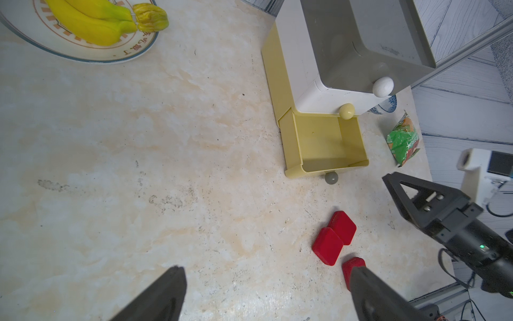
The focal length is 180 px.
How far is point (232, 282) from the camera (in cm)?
29.4
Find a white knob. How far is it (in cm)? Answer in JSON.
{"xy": [383, 85], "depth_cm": 28.0}
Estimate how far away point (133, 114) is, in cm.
28.4
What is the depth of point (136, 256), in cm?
24.9
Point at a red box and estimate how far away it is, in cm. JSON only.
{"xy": [328, 244], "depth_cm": 36.5}
